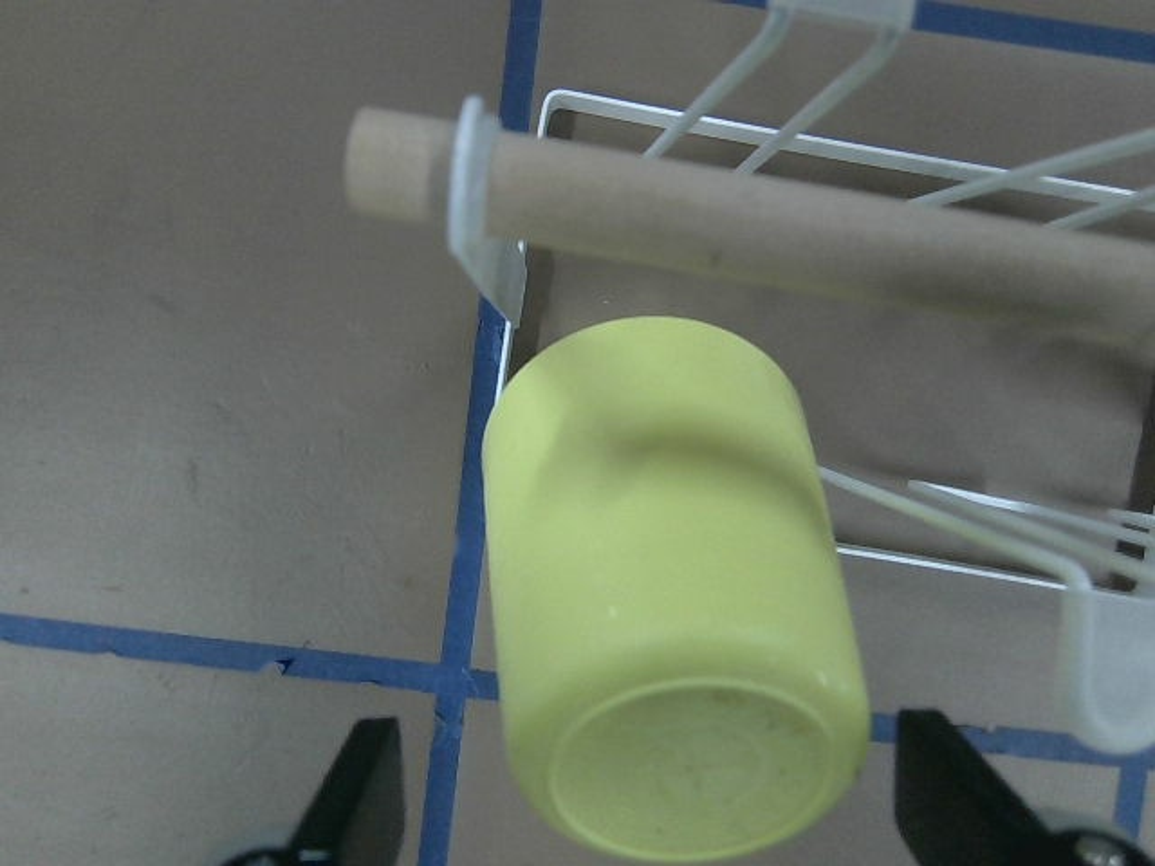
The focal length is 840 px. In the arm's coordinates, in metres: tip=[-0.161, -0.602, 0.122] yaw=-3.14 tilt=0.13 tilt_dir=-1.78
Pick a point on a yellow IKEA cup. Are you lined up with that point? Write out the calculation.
Yellow IKEA cup: pixel (688, 717)
Where the gripper would land: (642, 735)
Offset right in the picture: about 0.003 m
Offset up in the picture: about 0.016 m
Picture right, in the arm's axes = (cos(yaw), sin(yaw)) = (cos(-3.14), sin(-3.14)) = (-1.000, -0.002)
Picture up, in the arm's axes = (-sin(yaw), cos(yaw)) = (0.002, -1.000)
Move = offset right * picture right + offset up * picture up = 0.003 * (-1.000, -0.002) + 0.016 * (0.002, -1.000) = (-0.003, -0.016) m
Target = tip + move = (-0.161, -0.602) + (-0.003, -0.016) = (-0.164, -0.618) m
Distance to move = sqrt((-0.003)^2 + (-0.016)^2) = 0.016 m
Lined up (within 0.02 m)? 0.016 < 0.02, so yes
